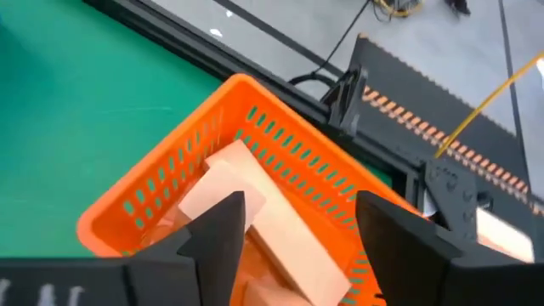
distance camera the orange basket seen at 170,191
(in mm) 153 millimetres
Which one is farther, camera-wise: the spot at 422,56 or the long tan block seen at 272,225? the spot at 422,56
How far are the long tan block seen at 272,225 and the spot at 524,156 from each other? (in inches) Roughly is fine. 104 inches
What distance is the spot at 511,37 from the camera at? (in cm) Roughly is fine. 268 centimetres
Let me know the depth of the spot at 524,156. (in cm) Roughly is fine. 202 centimetres
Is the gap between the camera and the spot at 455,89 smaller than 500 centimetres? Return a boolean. true
